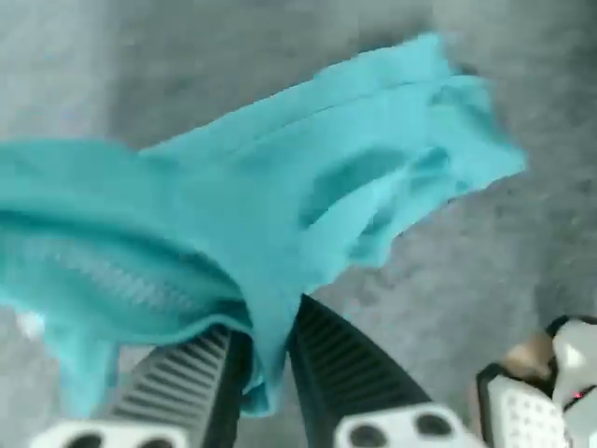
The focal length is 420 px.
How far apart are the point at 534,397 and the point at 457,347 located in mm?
50

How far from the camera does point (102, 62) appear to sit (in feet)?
0.732

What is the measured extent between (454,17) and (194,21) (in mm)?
138

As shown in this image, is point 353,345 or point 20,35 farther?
point 20,35

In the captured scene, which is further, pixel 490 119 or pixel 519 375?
pixel 519 375

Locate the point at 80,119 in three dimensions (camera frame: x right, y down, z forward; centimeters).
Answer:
(-11.6, -5.7, 22.7)

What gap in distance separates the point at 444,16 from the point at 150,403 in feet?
0.759

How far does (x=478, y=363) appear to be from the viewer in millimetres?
256

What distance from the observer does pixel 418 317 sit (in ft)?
0.822

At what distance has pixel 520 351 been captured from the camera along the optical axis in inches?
10.10

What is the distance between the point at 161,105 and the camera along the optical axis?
22.7 cm

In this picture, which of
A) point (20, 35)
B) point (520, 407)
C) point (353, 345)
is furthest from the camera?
point (520, 407)

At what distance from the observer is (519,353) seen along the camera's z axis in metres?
0.257

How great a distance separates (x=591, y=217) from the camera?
0.246 meters

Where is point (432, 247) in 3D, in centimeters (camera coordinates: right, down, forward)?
(7.8, 1.3, 24.5)

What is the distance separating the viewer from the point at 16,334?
0.798ft

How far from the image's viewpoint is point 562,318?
0.254 metres

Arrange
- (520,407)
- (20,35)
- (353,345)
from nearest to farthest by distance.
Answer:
(353,345) → (20,35) → (520,407)

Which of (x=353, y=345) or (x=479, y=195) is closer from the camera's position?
(x=353, y=345)

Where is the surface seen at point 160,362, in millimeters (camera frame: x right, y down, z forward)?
(-30, 30, 93)

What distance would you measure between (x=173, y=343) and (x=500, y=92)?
8.63 inches

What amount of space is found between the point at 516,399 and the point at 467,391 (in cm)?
2.7

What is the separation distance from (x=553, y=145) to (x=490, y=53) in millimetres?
63
